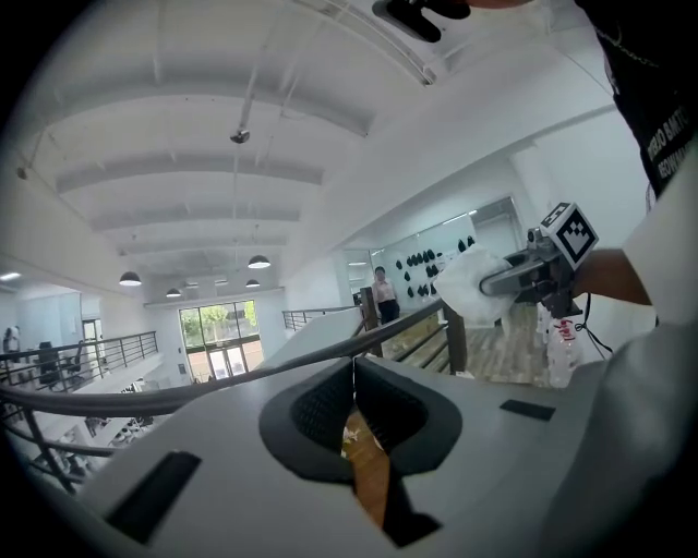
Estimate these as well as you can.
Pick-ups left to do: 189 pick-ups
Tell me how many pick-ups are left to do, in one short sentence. There are 189 pick-ups left to do.
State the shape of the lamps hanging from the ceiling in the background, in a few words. Dome-shaped
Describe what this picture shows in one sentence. A fisheye view from a gripper camera shows a bright white upper floor with curved railings, a person standing in the background, and another gripper device holding something white and crumpled.
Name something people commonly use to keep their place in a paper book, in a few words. A bookmark
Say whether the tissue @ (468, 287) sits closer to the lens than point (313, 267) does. Yes.
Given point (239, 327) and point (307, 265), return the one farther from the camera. Point (239, 327).
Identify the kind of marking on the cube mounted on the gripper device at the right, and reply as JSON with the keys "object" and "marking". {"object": "cube on the gripper device", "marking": "black and white square fiducial pattern"}
